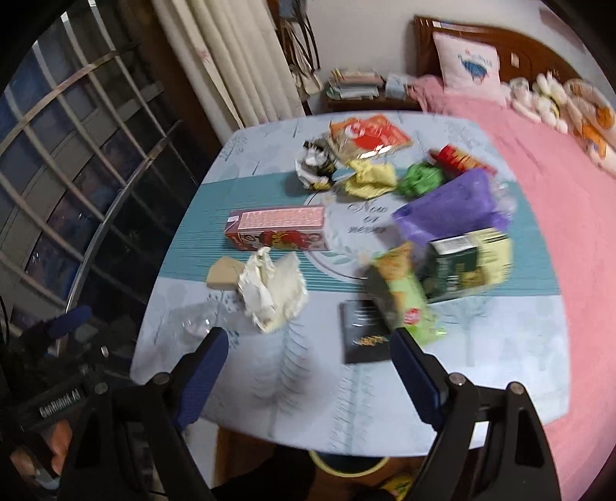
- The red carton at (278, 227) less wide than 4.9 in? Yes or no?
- yes
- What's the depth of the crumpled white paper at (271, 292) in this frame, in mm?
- 237 mm
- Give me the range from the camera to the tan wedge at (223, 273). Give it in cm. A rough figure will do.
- 30 cm
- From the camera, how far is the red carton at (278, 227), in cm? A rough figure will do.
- 28 cm
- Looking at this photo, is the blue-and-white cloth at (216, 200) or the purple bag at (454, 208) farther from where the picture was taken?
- the blue-and-white cloth
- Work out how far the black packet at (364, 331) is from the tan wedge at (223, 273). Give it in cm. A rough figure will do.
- 19 cm
